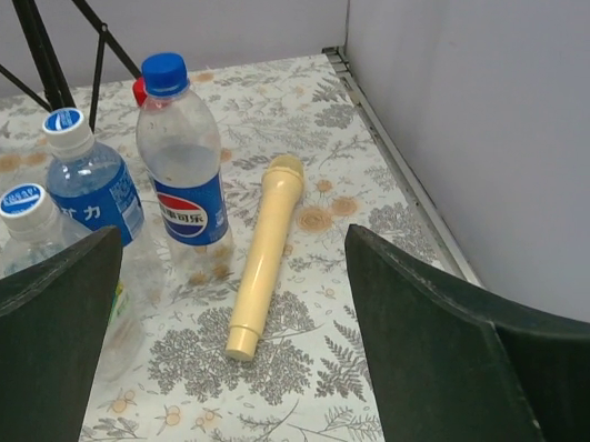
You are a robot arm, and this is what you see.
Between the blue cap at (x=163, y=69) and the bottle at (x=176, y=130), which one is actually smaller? blue cap
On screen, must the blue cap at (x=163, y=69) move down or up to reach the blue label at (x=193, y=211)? down
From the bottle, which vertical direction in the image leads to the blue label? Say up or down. down
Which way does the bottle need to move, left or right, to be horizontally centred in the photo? right
